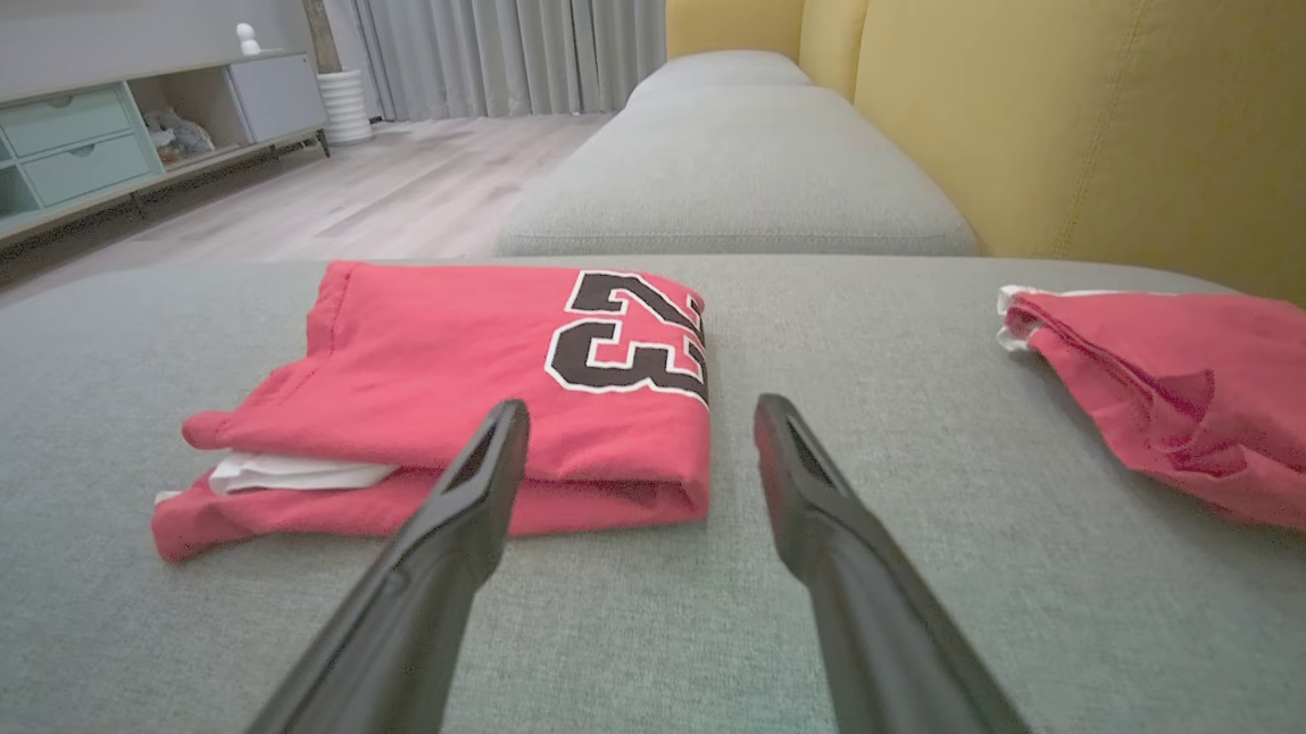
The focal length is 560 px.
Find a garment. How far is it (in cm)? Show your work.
Pixel: (451, 369)
Opposite edges: (190, 417), (709, 377)
Size in pixels = sqrt((709 - 190)**2 + (417 - 377)**2) = 521 px
True size ~ 20.7 cm
Distance from the camera = focal length * true size / size in pixels = 560 * 20.7 / 521 = 22.2 cm
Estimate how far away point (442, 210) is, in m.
1.89
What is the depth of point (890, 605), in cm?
6.5
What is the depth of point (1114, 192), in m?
0.47
